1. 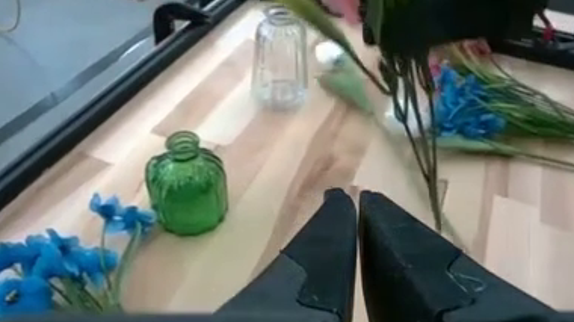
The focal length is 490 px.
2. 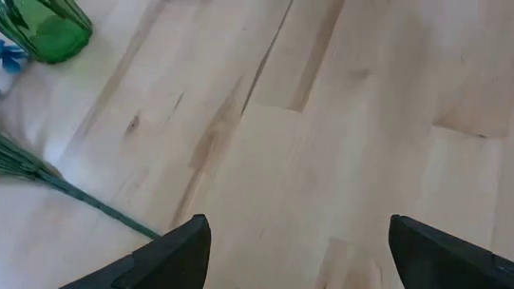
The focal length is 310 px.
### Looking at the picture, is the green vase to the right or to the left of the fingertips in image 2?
Left

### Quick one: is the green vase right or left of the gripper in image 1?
Left

